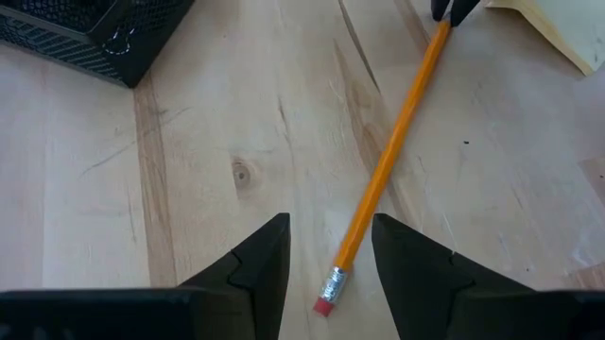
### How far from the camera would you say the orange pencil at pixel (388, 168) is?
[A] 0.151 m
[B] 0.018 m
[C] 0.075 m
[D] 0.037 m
[A] 0.151 m

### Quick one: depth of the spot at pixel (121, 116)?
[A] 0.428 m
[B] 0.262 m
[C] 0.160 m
[C] 0.160 m

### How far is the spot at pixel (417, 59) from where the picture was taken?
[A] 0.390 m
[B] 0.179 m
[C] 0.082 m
[B] 0.179 m

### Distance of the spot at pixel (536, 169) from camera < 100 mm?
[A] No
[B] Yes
[A] No

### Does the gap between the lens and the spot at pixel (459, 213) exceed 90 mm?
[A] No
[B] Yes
[B] Yes

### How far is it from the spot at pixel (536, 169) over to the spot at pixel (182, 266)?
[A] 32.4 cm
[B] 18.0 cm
[B] 18.0 cm

